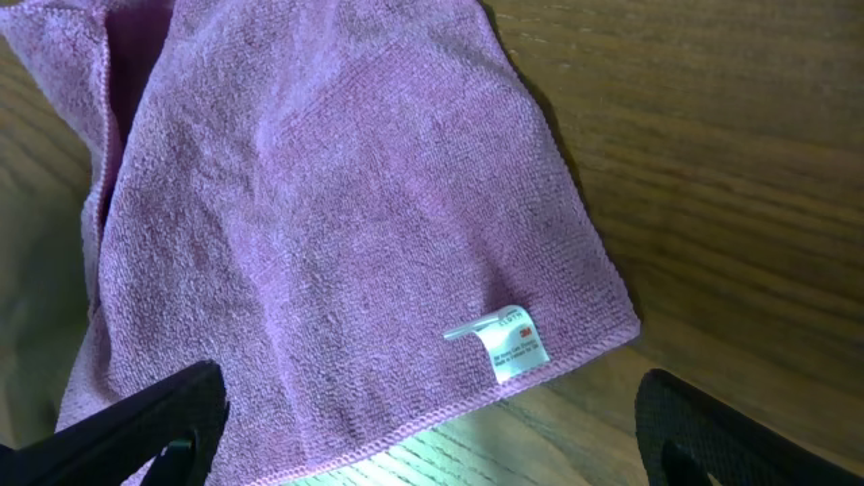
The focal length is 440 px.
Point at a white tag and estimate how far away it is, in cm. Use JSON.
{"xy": [505, 330], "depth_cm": 15.2}
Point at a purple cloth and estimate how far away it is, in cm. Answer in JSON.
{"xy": [331, 208], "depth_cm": 18.4}
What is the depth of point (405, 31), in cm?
18.2
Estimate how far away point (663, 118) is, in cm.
14.4
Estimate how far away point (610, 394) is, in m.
0.139
